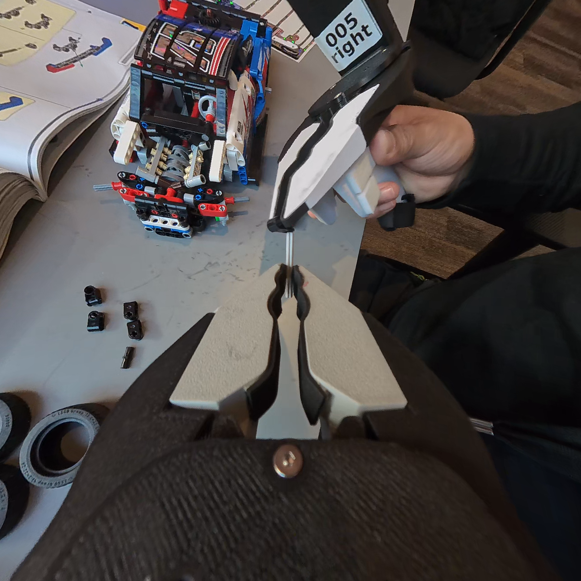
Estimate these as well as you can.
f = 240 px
**Find the depth of point (553,132).**
About 0.223 meters.

**Find the depth of point (99,120).**
About 0.250 meters.

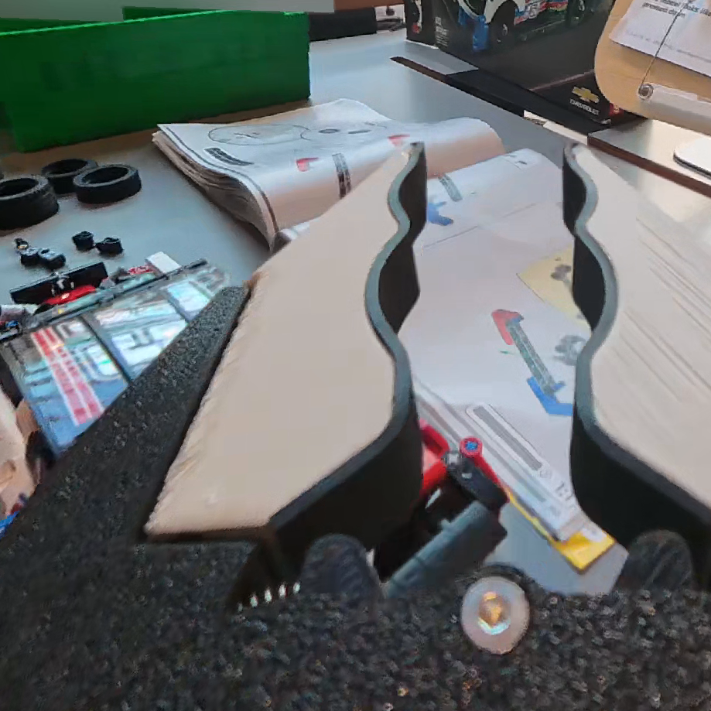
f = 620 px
**Find the depth of point (108,220).**
About 0.475 meters.

**Find the depth of point (64,213).**
About 0.489 meters.

